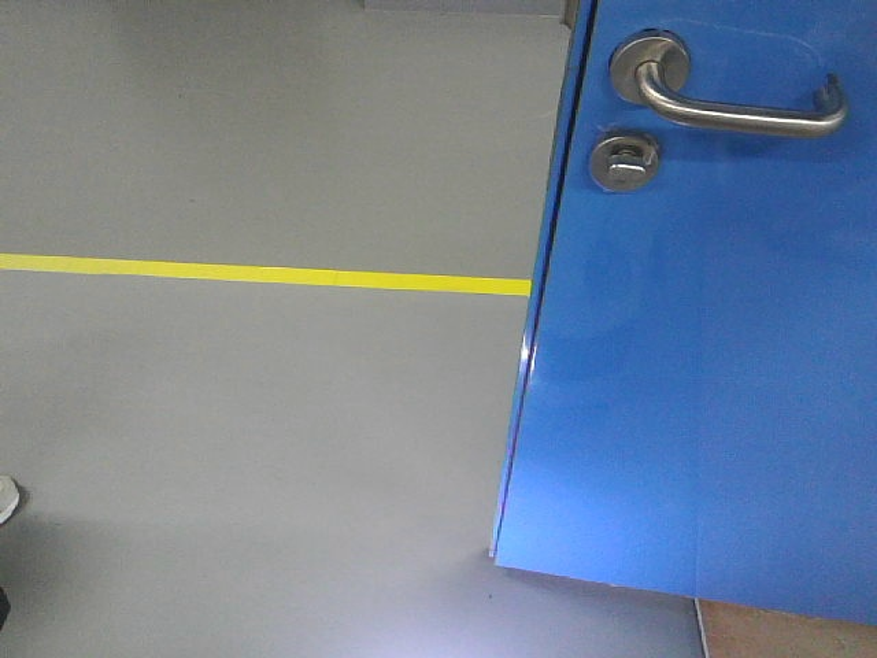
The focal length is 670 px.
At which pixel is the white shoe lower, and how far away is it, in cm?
(10, 494), 131.7 cm
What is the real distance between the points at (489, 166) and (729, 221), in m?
1.553
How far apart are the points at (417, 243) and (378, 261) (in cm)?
12.0
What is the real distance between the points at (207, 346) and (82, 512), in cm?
45.2
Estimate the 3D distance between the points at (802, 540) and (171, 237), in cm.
164.7
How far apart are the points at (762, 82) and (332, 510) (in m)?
1.119
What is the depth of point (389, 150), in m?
2.107
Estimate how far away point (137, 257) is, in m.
1.840
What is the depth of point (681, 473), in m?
0.900
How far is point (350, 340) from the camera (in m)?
1.623
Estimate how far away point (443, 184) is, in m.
2.017
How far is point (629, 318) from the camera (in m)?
0.681
